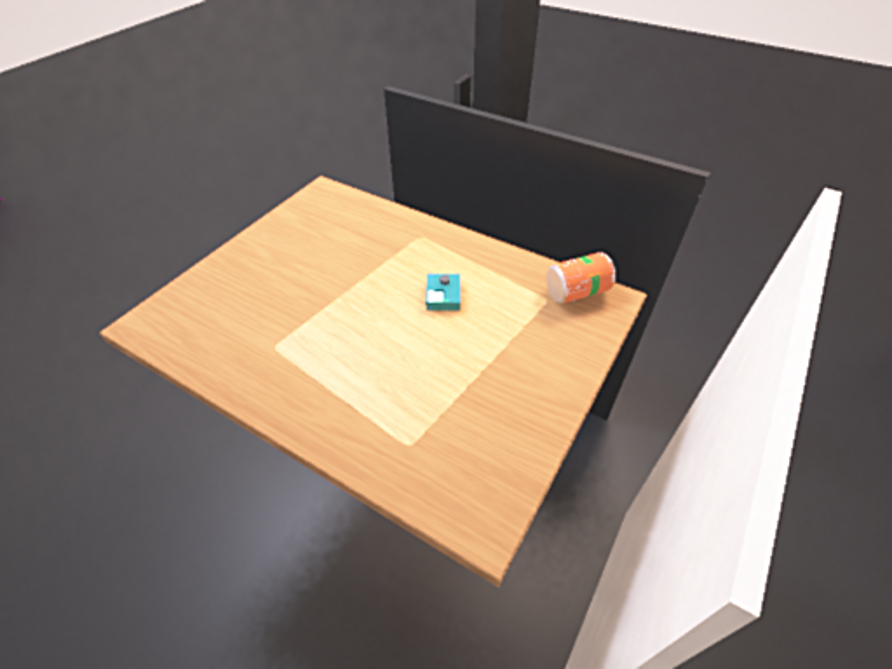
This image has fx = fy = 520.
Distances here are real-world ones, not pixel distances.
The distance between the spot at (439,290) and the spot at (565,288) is 23.4 centimeters.
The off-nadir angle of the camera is 42°.
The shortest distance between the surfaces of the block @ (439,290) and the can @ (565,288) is 16.4 centimeters.
